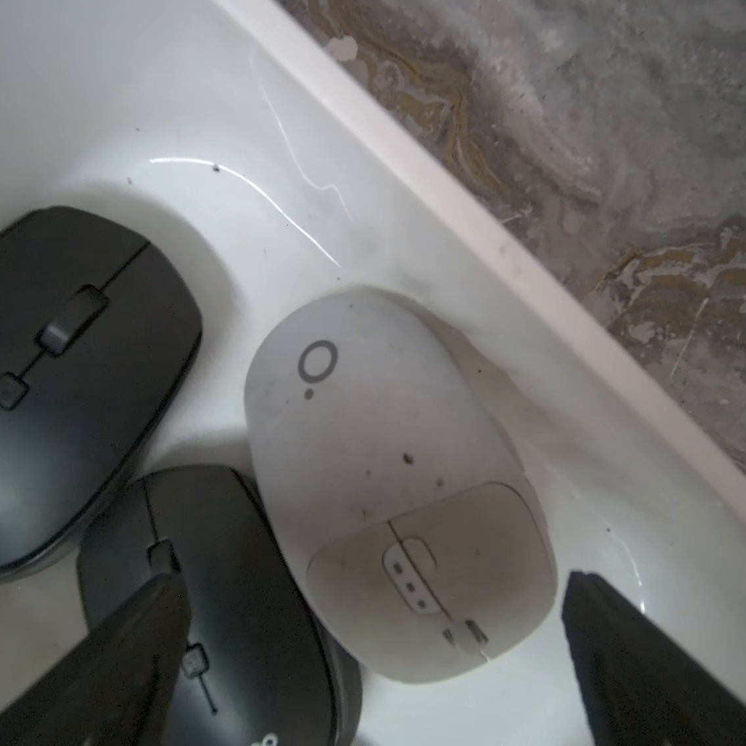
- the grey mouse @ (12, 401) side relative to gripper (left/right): left
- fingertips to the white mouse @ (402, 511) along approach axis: 0.01 metres
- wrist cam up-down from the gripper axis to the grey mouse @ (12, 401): up 0.03 metres
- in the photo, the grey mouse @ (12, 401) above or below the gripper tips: above
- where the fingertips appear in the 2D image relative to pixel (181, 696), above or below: above
